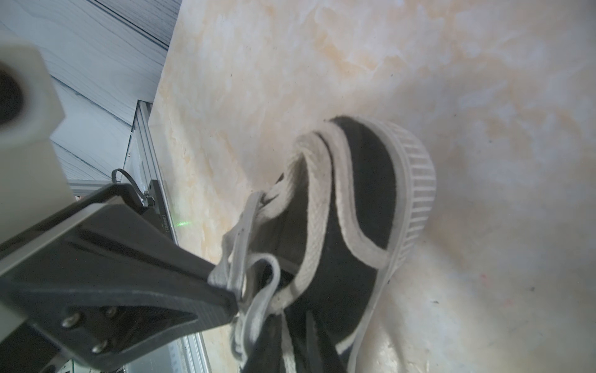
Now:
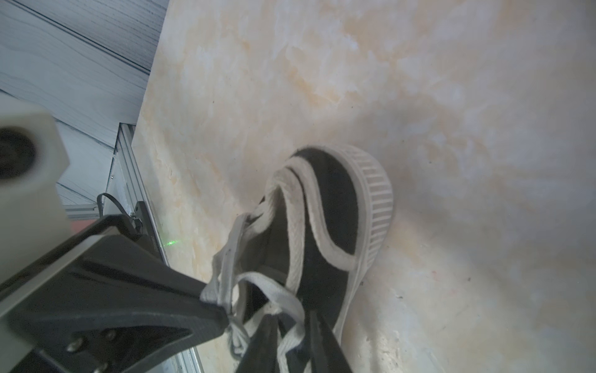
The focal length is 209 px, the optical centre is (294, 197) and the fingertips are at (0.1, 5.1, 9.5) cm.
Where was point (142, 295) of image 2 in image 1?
[145, 272]
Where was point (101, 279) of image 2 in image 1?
[101, 252]
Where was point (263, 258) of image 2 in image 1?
[276, 246]
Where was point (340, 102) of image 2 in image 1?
[377, 70]
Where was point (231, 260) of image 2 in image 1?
[244, 241]
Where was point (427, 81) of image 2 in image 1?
[496, 39]
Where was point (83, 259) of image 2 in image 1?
[81, 227]
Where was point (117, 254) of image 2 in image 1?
[120, 225]
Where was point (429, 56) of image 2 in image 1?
[499, 8]
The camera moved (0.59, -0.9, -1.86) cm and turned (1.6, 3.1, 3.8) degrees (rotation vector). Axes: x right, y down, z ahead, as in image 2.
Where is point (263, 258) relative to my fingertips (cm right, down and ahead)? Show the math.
Same point in image 1: (276, 246)
Lens distortion: small
Without the rotation = (276, 246) rotated by (-1.6, -3.1, -3.8) degrees = (268, 254)
Parallax in x = 268 − 263 = 5 px, too small to triangulate
Estimated depth ≈ 11.6 cm
Right of the camera ≈ -1.7 cm
Down from the camera ≈ 3.1 cm
From the fingertips = (right, down, depth) − fingertips = (-1.7, 3.1, 11.6) − (0.1, 5.1, 9.5) = (-1.8, -2.0, 2.1) cm
Would the fingertips close on that exact spot? no
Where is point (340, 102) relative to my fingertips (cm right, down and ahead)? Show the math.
Same point in image 1: (377, 70)
Lens distortion: small
Without the rotation = (377, 70) rotated by (-1.6, -3.1, -3.8) degrees = (355, 75)
Parallax in y = 75 − 102 = -27 px
Pixels from centre = 75 − 197 = -122 px
Depth = (focal length × move down − pixels from centre × move ahead) ÷ parallax = (209 × (-0.9) − (-122) × (-1.86)) ÷ (-27) = (-188.1 − 226.92) ÷ (-27) = -415.02 ÷ (-27) = 15.4 cm
Right of the camera ≈ 3.4 cm
Down from the camera ≈ -6.5 cm
From the fingertips = (right, down, depth) − fingertips = (3.4, -6.5, 15.4) − (0.1, 5.1, 9.5) = (3.3, -11.6, 5.9) cm
Would the fingertips close on that exact spot? no
